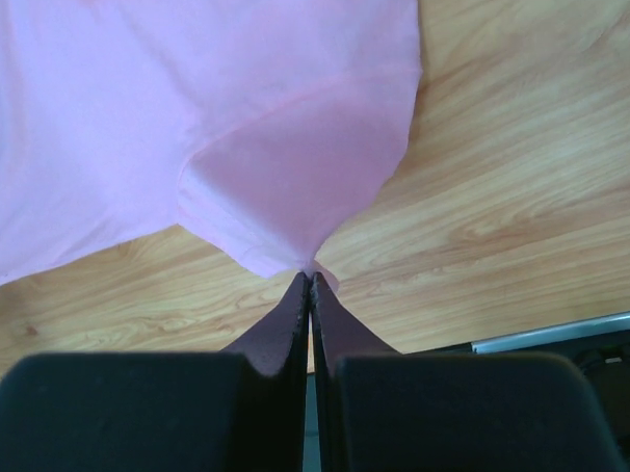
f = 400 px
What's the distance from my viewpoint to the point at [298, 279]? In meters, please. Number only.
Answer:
0.141
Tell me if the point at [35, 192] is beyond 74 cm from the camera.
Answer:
No
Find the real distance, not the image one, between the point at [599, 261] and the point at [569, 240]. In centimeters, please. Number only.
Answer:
2.1
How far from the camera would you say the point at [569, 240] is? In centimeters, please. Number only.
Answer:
22.9
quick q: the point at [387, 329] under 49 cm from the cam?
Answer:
Yes
